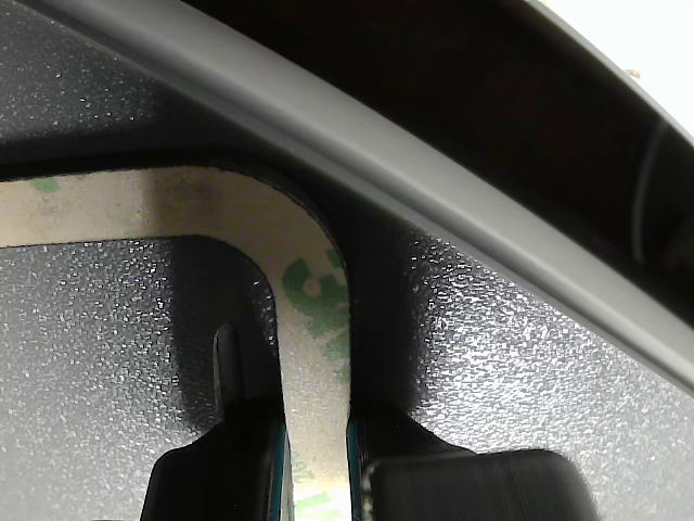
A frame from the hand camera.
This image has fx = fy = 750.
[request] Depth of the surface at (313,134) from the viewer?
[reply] Approx. 104 mm.
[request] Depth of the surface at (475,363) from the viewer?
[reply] Approx. 121 mm.
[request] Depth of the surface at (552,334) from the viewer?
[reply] Approx. 120 mm.
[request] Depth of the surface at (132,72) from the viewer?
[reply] Approx. 92 mm.
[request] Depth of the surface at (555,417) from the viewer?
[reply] Approx. 130 mm.
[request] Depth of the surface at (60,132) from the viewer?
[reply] Approx. 95 mm.
